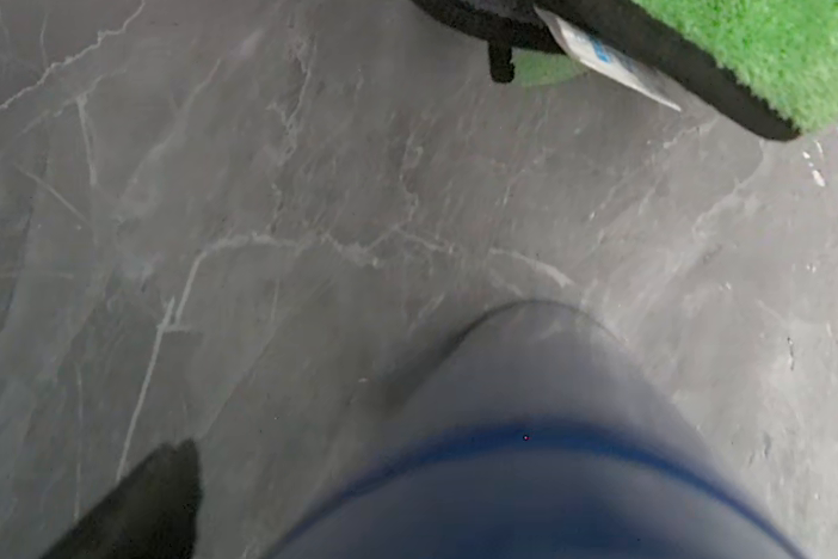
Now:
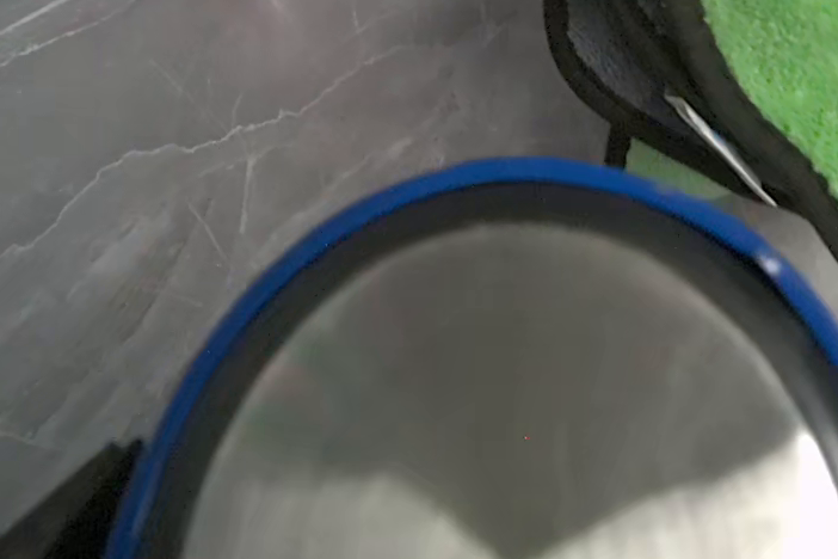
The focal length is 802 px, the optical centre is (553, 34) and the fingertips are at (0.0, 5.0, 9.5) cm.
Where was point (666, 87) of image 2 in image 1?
[532, 1]
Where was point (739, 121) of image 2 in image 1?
[623, 28]
